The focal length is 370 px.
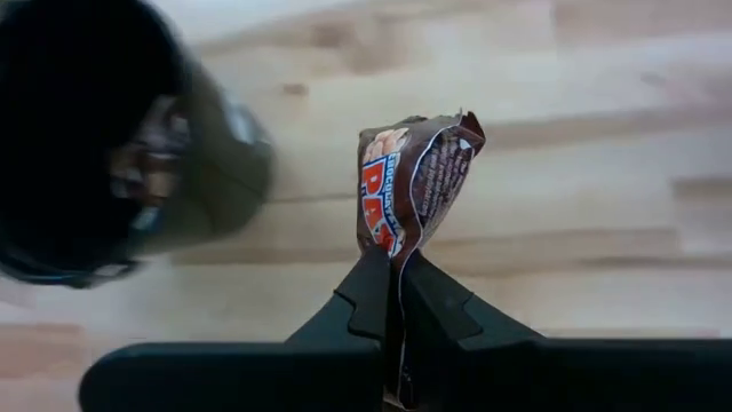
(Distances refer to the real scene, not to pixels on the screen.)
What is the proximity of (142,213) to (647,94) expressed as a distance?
0.342m

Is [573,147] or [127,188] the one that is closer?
[573,147]

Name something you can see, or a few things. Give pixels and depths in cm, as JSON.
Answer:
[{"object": "brown candy bar", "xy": [412, 184], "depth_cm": 9.8}]

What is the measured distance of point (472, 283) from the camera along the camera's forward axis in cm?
23.7

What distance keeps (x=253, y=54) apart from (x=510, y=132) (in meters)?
0.198

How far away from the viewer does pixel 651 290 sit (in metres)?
0.215

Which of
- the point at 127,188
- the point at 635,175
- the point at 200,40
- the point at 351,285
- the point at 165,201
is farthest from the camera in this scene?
the point at 200,40

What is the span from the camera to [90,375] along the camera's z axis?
0.035 m

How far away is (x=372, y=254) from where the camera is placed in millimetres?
98

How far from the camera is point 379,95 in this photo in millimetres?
261

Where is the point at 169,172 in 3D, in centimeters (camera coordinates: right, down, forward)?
(-13.6, -2.1, 25.8)

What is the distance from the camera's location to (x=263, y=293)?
266 mm

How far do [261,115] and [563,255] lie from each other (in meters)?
0.228

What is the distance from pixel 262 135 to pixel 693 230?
28.0 centimetres

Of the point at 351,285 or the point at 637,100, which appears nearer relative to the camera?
the point at 351,285

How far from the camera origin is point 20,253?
0.598ft

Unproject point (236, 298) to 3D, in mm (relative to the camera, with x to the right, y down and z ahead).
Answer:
(-93, 69, 270)

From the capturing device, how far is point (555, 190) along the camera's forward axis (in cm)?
23.1
